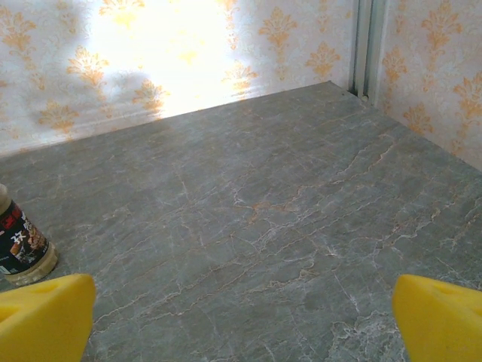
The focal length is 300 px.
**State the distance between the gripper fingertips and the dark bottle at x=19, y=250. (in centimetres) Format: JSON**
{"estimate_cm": 21.5}

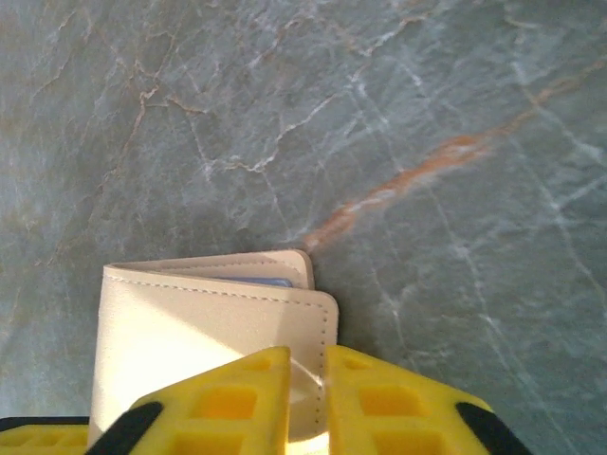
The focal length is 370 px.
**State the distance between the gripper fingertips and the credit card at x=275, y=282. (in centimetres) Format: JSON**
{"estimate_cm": 2.4}

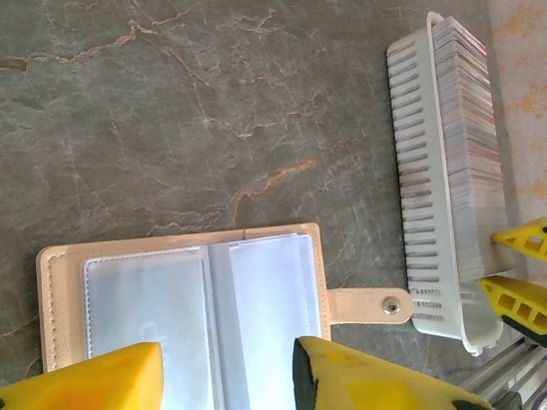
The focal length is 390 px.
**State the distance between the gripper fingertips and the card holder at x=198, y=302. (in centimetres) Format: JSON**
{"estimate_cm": 7.4}

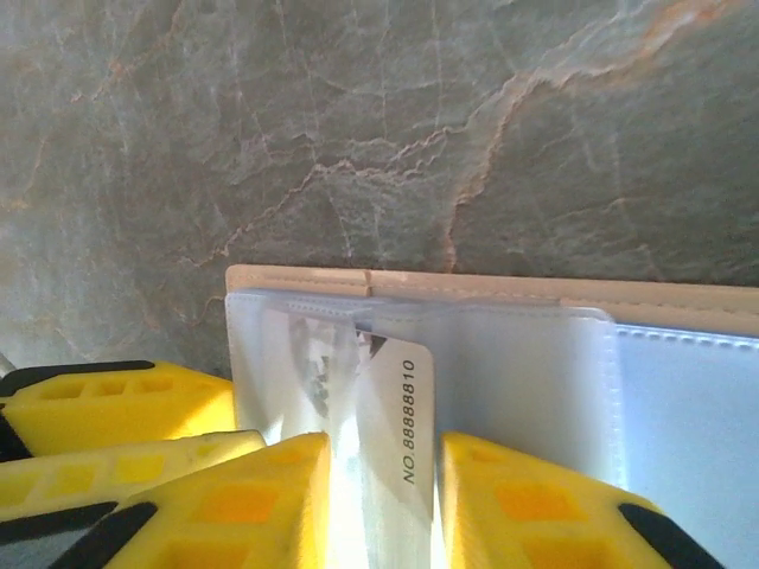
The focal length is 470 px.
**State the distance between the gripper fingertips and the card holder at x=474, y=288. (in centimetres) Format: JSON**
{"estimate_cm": 3.8}

